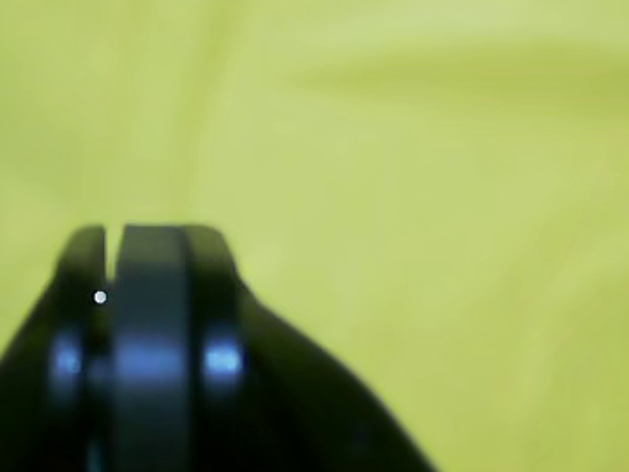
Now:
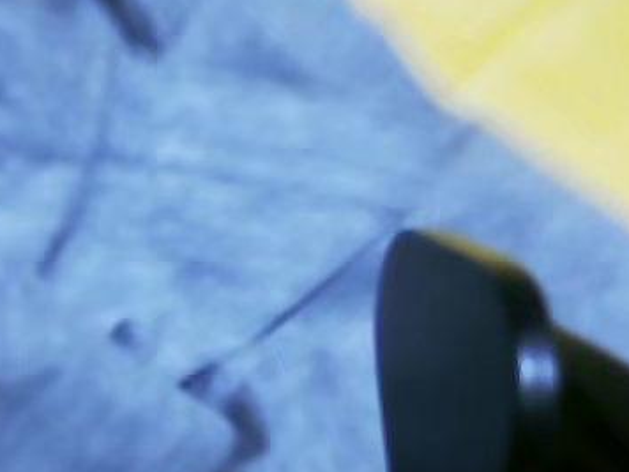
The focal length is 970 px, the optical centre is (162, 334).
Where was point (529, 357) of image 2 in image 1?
on the gripper
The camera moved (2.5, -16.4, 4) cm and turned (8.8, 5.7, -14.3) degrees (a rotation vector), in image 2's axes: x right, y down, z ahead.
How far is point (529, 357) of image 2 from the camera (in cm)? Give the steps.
In image 1: it moves with the camera, so can't triangulate
Depth by eye ≈ 8.2 cm
